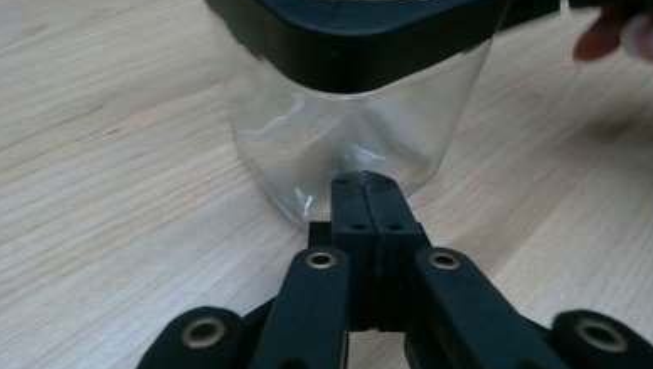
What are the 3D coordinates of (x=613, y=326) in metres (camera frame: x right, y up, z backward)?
(0.045, -0.022, -0.057)

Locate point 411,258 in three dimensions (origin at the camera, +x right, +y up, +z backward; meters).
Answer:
(0.019, -0.017, -0.082)

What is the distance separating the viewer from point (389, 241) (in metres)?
0.082

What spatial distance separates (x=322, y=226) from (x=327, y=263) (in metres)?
0.027

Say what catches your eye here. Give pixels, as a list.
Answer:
- table (95, 189)

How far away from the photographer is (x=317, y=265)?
0.072m

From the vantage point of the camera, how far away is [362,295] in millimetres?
85

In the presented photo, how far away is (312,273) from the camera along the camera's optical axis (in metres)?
0.070

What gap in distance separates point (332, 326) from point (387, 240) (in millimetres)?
30

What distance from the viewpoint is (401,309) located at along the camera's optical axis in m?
0.084

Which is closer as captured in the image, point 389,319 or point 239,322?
point 239,322

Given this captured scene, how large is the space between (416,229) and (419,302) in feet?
0.058

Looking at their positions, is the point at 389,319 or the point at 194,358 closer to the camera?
the point at 194,358

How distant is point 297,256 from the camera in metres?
0.075

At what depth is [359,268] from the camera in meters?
0.084

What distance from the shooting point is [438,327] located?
0.062 m
